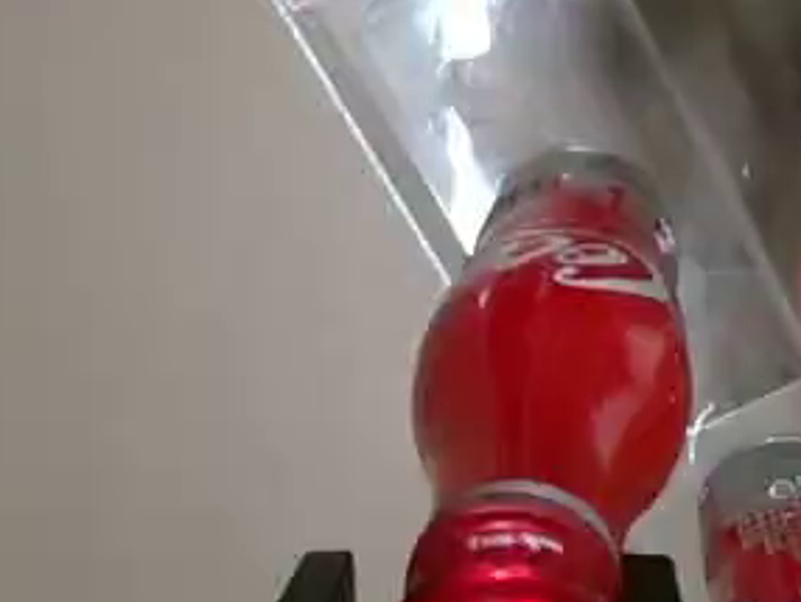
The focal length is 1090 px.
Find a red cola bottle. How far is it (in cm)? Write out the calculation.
Position in the image: (555, 354)
Endpoints: (415, 439), (675, 461)
Span in the image = √((675 - 415)² + (461 - 439)²) = 261 px
Actual span ≈ 4.3 cm
Distance from the camera = focal length × actual span / span in the image = 1090 × 4.3 / 261 = 18.0 cm
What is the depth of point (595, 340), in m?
0.181
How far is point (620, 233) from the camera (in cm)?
22.4
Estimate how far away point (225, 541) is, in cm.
51.7
